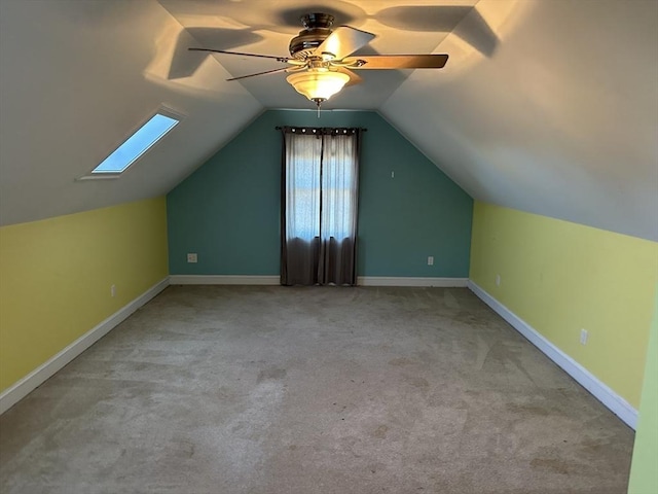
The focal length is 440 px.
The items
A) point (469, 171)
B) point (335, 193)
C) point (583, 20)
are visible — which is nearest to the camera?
point (583, 20)

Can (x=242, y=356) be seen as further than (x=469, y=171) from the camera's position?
No

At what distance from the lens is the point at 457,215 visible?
5.59 meters

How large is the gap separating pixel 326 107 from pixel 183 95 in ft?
7.73

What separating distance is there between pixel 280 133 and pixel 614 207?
3777 millimetres

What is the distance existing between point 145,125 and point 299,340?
6.95 ft

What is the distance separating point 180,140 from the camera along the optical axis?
3.87 meters

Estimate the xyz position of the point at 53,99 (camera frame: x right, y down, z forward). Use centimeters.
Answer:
(-119, -64, 192)

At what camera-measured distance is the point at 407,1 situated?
195 centimetres

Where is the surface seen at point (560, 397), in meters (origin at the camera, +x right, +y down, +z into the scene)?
(1.54, 1.00, 2.94)

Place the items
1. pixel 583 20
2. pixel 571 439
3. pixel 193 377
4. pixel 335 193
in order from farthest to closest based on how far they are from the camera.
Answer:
pixel 335 193
pixel 193 377
pixel 571 439
pixel 583 20

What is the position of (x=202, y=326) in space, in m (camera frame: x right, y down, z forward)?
(-1.20, 0.75, 4.18)

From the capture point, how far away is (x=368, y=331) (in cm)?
412

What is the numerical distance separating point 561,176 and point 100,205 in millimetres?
3518

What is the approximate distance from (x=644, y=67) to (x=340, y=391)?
241 cm

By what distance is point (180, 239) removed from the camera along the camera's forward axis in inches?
219

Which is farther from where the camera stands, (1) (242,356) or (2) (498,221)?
(2) (498,221)

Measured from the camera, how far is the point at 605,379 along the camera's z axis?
289 centimetres

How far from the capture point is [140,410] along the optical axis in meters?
2.72

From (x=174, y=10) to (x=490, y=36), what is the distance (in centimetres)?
146

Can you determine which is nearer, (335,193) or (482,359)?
(482,359)

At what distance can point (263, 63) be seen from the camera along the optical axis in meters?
2.98

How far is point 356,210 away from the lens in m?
5.44
